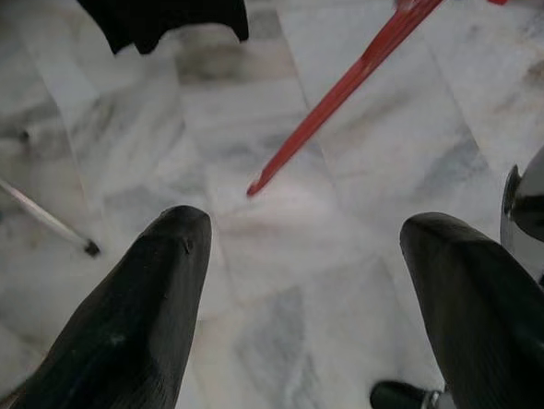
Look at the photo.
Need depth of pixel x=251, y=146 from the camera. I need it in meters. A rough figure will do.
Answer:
0.89 meters
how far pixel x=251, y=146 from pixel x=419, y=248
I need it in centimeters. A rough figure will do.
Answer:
81 centimeters
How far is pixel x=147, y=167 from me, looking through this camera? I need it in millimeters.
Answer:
928 millimeters
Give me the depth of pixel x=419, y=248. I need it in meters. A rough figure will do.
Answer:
0.09 meters
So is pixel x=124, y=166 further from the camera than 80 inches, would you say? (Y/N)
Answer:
N
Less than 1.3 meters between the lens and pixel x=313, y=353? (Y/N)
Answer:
Y
